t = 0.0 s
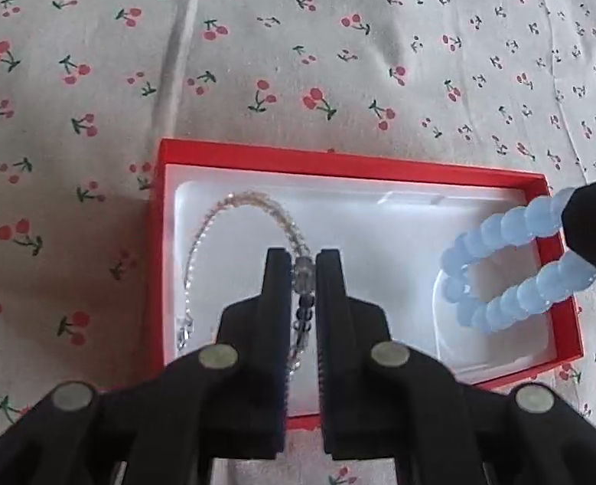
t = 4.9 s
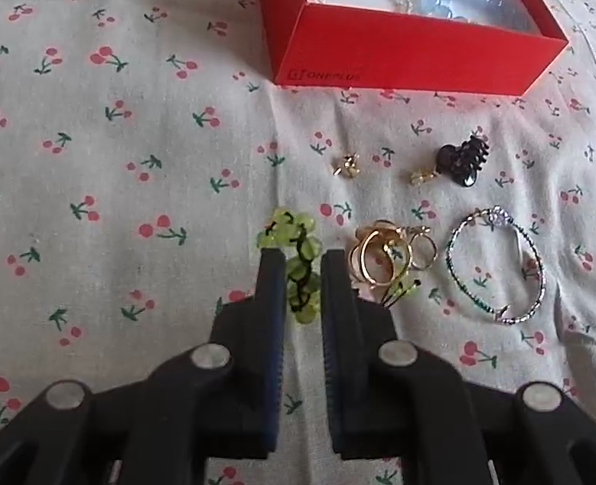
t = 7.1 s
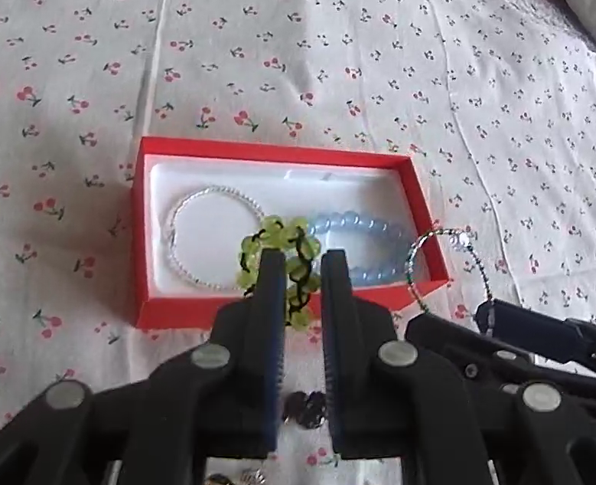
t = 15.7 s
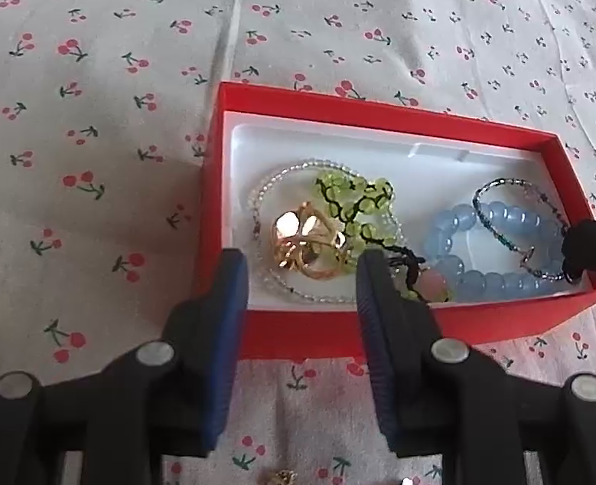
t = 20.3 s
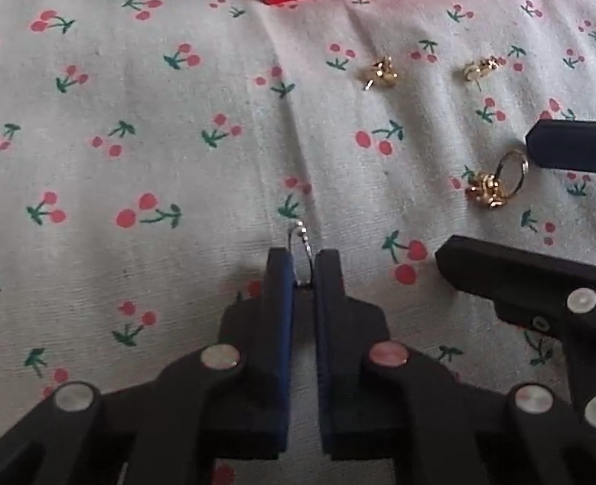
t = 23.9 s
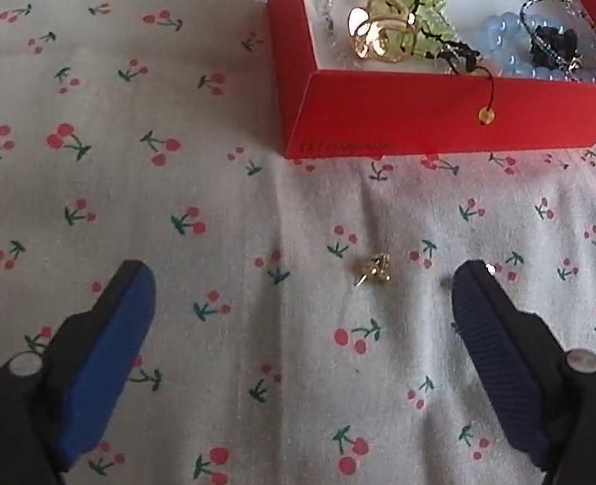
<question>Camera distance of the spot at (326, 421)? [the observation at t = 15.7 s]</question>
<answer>Approximately 17.4 centimeters.</answer>
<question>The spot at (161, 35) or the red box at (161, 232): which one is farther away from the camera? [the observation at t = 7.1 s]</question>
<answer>The spot at (161, 35) is farther.</answer>
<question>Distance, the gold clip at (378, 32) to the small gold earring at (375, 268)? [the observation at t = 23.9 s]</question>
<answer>About 9.2 centimeters apart.</answer>
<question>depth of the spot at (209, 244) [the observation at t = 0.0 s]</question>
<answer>Estimated at 16.0 centimeters.</answer>
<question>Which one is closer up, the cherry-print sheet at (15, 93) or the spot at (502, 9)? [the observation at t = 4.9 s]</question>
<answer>Should be the cherry-print sheet at (15, 93).</answer>
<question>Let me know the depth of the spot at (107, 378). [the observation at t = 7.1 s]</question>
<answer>Approximately 22.7 centimeters.</answer>
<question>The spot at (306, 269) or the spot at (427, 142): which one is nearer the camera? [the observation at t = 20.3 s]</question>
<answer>The spot at (306, 269) is closer to the camera.</answer>
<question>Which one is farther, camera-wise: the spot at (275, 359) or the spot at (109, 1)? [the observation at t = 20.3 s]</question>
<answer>I think the spot at (109, 1).</answer>
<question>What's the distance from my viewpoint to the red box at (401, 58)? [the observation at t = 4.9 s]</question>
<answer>Close to 22.8 centimeters.</answer>
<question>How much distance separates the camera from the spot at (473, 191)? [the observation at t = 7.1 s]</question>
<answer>Approximately 39.3 centimeters.</answer>
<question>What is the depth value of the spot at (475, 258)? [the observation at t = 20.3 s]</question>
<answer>Looks like 11.7 centimeters.</answer>
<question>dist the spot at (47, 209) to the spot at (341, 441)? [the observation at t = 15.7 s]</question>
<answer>About 14.7 centimeters apart.</answer>
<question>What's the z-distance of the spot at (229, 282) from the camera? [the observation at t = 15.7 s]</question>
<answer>Close to 10.7 centimeters.</answer>
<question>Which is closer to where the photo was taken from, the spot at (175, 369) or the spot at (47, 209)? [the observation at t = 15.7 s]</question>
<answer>It's the spot at (175, 369).</answer>
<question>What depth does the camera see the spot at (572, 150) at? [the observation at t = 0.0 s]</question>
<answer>The depth is 31.6 centimeters.</answer>
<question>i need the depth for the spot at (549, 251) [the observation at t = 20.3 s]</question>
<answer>Looks like 13.4 centimeters.</answer>
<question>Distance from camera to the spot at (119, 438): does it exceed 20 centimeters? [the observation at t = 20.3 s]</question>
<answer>no</answer>
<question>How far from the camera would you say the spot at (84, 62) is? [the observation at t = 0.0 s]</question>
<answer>18.9 centimeters.</answer>
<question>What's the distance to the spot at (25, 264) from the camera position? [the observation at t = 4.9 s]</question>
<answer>I'd say 15.8 centimeters.</answer>
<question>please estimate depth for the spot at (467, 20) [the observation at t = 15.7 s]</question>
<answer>The spot at (467, 20) sits about 33.8 centimeters away.</answer>
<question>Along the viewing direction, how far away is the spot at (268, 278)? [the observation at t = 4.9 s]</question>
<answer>It's 10.5 centimeters away.</answer>
